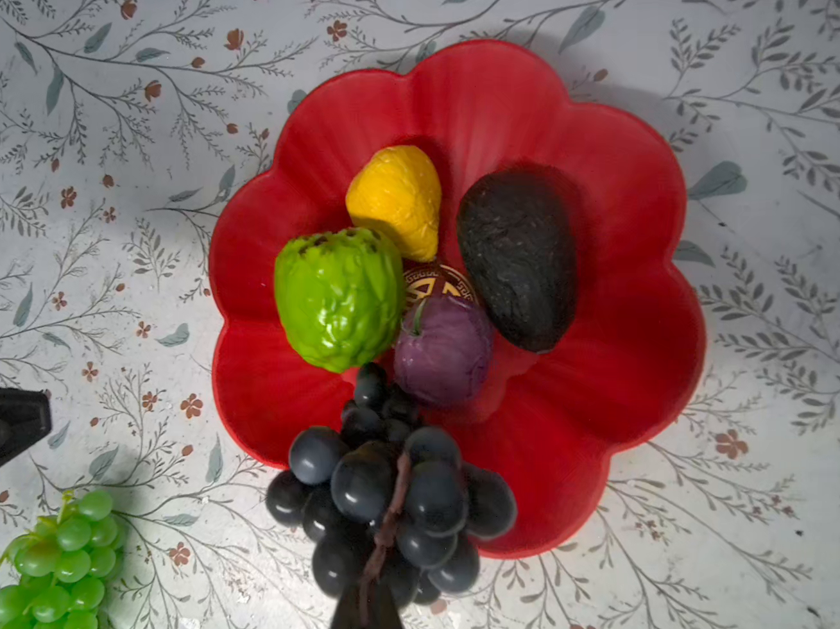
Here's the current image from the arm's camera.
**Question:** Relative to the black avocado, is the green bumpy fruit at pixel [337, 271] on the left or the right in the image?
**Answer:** left

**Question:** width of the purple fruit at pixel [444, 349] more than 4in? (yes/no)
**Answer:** no

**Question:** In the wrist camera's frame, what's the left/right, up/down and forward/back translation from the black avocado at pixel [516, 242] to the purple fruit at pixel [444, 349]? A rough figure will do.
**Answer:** left 1in, then down 2in, then forward 0in

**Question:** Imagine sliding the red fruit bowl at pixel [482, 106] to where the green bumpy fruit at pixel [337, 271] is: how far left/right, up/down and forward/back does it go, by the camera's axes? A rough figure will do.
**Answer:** left 3in, then down 4in, then back 1in

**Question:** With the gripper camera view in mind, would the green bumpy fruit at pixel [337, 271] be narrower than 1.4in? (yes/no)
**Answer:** no

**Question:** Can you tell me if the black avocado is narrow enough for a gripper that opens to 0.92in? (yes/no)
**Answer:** no

